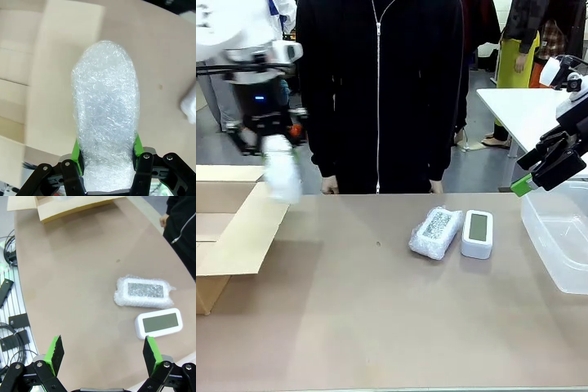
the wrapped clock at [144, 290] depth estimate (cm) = 42
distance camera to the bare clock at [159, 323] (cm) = 39
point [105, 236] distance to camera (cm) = 56
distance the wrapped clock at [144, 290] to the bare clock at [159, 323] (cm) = 10
